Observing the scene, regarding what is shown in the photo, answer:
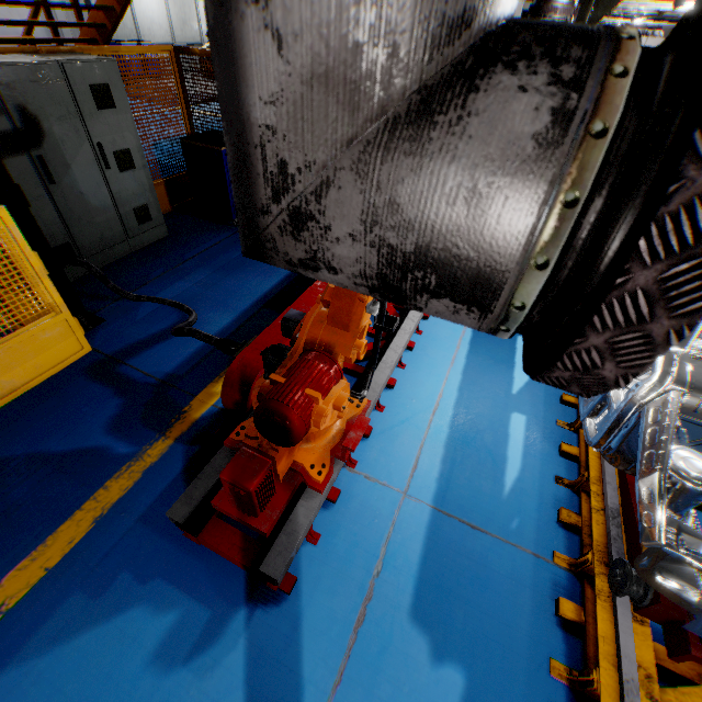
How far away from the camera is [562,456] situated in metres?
3.14

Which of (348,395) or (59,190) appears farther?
(59,190)

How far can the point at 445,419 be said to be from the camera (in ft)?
11.0

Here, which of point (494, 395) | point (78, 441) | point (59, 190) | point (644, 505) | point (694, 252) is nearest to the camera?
point (694, 252)

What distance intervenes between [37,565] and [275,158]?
3083mm

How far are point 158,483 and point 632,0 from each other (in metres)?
11.8

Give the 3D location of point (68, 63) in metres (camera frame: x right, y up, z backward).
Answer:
(-3.03, 3.09, -3.76)

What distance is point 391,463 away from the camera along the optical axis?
2.97 metres

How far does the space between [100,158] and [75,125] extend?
1.30ft

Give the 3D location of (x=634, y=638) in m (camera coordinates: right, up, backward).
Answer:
(1.64, -1.66, -2.03)

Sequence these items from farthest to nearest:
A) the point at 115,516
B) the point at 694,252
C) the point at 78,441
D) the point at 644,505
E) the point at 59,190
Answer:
the point at 59,190 > the point at 78,441 > the point at 115,516 > the point at 644,505 > the point at 694,252

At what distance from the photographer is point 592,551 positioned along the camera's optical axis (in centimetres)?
237

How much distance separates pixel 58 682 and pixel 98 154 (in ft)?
16.7

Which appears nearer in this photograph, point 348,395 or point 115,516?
point 348,395

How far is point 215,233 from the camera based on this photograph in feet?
19.1

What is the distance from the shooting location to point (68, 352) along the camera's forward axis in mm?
3508

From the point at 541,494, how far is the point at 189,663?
2.69m

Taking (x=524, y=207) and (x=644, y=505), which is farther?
(x=644, y=505)

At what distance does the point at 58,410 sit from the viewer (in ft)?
10.3

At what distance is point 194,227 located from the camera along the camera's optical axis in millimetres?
5918

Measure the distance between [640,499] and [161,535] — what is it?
2.95 m

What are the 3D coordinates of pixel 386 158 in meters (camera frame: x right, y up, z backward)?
(0.05, 0.27, -0.49)

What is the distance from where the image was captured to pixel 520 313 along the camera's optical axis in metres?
0.54
